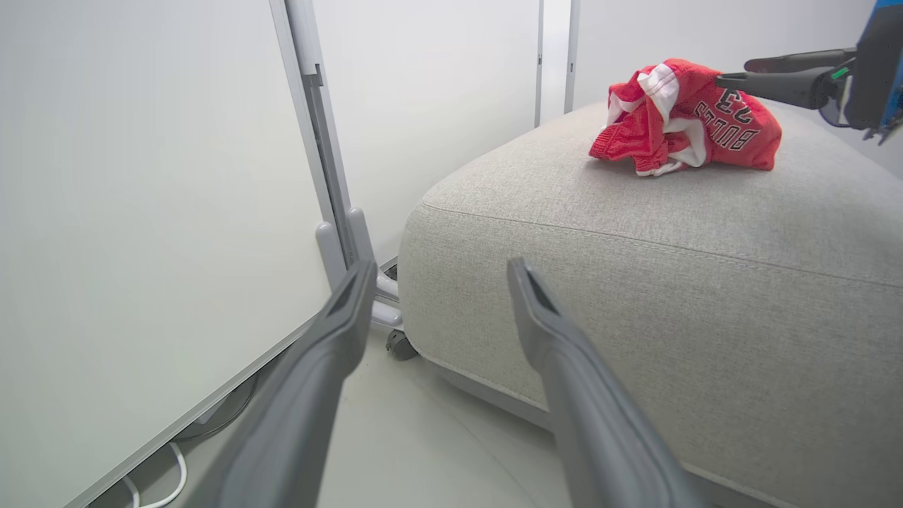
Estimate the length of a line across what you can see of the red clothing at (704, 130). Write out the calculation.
Physical span ≈ 16.5 cm
Opposite edges: (609, 101), (774, 153)
Apparent span = √((774 − 609)² + (153 − 101)²) = 173 px
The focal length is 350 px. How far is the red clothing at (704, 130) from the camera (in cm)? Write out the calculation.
Distance from the camera = focal length × physical span ÷ apparent span = 350 × 16.5 ÷ 173 = 33.4 cm
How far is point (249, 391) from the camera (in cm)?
60.0
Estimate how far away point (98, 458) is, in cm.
39.0
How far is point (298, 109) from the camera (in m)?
0.551
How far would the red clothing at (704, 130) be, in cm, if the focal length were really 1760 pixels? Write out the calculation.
Distance from the camera = focal length × physical span ÷ apparent span = 1760 × 16.5 ÷ 173 = 167.9 cm
